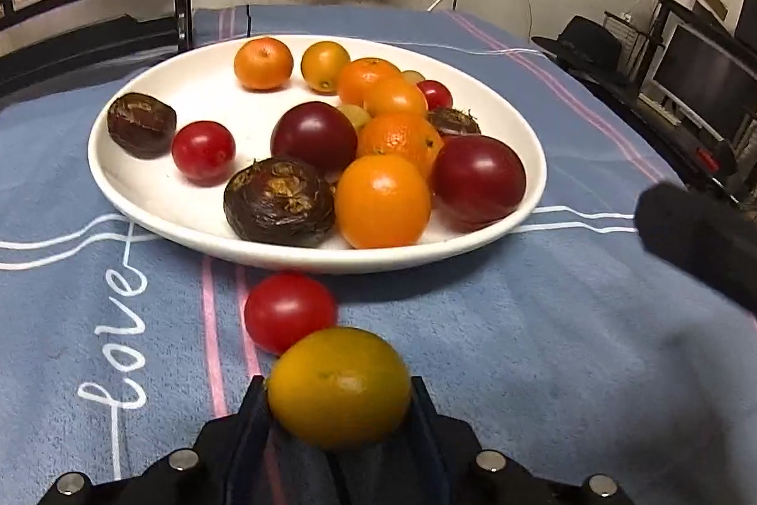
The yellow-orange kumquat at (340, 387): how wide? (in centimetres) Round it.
4 centimeters.
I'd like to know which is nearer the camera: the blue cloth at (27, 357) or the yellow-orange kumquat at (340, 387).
The yellow-orange kumquat.
